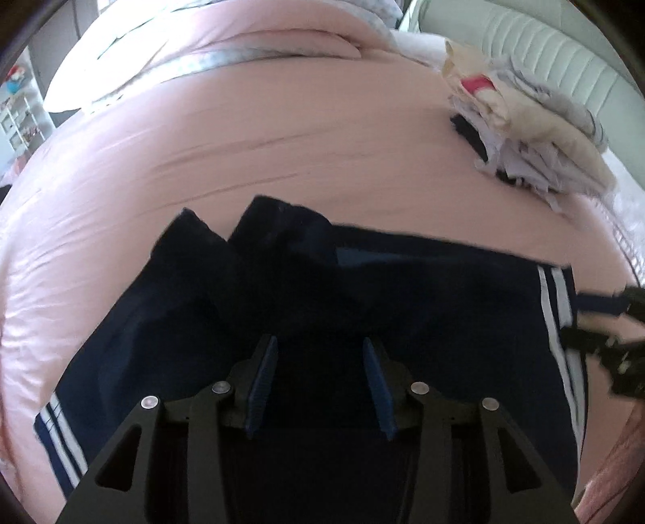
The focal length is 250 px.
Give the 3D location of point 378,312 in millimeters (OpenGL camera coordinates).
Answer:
(31, -21, -128)

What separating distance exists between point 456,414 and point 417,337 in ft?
0.208

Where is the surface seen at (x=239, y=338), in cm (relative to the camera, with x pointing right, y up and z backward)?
(-4.1, -3.3, -12.0)

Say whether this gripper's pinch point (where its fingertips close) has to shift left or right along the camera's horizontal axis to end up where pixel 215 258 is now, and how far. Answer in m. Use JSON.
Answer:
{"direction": "left", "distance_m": 0.057}

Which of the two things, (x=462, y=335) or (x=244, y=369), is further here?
(x=462, y=335)

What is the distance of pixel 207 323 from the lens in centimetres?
11.9

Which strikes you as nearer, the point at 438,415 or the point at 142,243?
the point at 438,415

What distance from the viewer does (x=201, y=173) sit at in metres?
0.196

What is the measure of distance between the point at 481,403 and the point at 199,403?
0.318 feet

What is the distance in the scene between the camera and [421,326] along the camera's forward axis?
0.128 m

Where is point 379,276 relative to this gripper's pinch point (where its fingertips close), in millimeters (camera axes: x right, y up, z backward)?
(33, 33, -3)

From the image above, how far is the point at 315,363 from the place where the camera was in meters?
0.117

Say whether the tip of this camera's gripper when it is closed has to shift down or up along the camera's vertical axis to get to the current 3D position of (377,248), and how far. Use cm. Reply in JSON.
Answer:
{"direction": "up", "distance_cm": 5.1}

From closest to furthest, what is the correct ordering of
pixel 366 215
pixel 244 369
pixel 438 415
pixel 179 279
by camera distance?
pixel 438 415
pixel 244 369
pixel 179 279
pixel 366 215

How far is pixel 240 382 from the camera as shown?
8.3cm

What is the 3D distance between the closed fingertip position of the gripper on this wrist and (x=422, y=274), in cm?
6.8

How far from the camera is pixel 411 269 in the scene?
0.136 meters

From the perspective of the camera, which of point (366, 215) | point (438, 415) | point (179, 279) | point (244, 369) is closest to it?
point (438, 415)

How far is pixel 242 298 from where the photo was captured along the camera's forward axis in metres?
0.122

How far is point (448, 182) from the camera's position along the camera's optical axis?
20.0 centimetres

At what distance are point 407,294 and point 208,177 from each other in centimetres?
18.7

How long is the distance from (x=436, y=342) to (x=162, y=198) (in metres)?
0.237

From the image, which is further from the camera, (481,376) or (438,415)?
(481,376)

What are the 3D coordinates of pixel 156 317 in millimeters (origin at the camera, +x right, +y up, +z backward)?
(-89, -24, -113)

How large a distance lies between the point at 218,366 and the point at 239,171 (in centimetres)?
16.1

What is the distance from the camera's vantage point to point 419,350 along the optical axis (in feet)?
0.406

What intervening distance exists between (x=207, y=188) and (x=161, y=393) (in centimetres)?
16.1
